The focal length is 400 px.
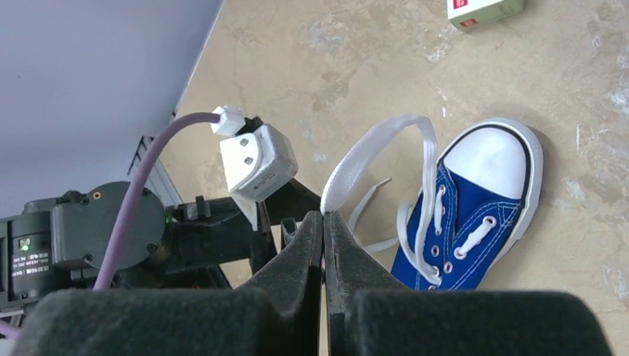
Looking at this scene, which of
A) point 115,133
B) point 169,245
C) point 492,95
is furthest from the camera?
point 115,133

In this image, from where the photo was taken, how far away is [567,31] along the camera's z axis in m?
0.307

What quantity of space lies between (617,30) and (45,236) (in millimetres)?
446

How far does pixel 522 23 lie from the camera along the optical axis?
33.1 cm

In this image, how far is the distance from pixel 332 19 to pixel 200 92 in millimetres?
288

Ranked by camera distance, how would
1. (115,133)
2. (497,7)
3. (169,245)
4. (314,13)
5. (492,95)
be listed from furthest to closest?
(115,133) → (314,13) → (492,95) → (497,7) → (169,245)

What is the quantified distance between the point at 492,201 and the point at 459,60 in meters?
0.143

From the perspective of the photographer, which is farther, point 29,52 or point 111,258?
point 29,52

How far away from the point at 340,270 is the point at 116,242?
20.1 cm

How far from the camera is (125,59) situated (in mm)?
675

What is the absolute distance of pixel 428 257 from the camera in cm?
34.1

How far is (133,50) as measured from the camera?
67.2cm

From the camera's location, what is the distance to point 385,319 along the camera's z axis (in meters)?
0.032

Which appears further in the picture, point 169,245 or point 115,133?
point 115,133

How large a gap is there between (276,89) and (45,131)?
42.6 cm

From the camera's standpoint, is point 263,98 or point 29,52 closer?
point 263,98

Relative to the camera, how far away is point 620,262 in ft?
0.916

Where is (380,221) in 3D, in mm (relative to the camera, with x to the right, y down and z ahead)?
(69, 45, 420)

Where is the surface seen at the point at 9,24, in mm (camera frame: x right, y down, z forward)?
(-417, -210, 559)

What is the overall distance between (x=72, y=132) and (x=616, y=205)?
2.536 feet

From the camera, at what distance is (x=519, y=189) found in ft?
0.963

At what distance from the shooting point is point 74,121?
2.287ft

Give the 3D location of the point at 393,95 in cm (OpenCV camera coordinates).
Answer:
(8.2, -8.5, 41.4)
